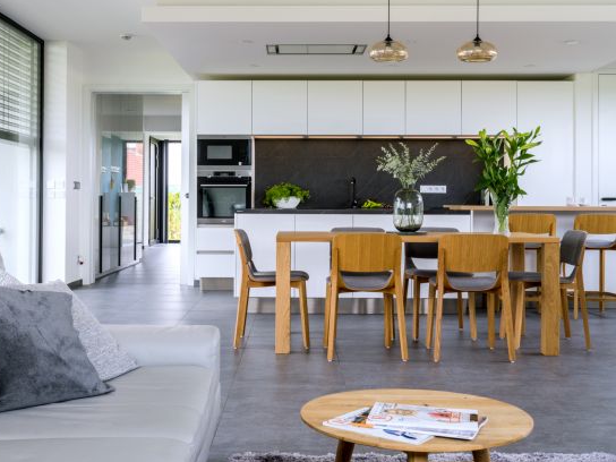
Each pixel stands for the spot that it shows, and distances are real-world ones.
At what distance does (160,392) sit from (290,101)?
631cm

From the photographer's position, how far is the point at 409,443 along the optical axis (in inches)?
71.1

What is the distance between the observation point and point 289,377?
401 centimetres

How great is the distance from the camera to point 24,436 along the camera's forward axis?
5.79 feet

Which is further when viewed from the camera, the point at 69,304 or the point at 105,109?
the point at 105,109

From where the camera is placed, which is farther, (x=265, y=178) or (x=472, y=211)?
(x=265, y=178)

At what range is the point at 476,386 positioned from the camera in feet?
12.8

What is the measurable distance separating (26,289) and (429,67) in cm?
633

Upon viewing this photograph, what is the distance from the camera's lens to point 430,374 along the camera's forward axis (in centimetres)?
416

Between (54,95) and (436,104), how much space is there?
429 cm

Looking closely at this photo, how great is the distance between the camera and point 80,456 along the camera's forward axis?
5.26 feet

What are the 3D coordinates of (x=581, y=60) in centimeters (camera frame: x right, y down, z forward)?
(279, -174, 746)

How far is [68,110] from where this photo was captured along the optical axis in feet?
25.5

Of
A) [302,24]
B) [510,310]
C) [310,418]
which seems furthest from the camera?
[302,24]

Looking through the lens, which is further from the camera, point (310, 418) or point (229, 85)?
point (229, 85)

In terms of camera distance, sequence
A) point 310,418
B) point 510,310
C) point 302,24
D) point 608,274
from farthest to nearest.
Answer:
point 608,274 → point 302,24 → point 510,310 → point 310,418

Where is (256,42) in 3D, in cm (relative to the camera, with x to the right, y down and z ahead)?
(-47, -173, 651)

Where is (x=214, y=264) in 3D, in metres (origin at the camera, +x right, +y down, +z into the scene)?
(-1.06, 0.38, 8.06)

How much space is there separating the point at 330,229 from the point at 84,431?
197 inches

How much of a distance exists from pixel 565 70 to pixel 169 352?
6.83 m

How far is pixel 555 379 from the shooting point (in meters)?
4.08

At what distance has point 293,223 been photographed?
6.57 meters

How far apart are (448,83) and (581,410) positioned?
5.35 m
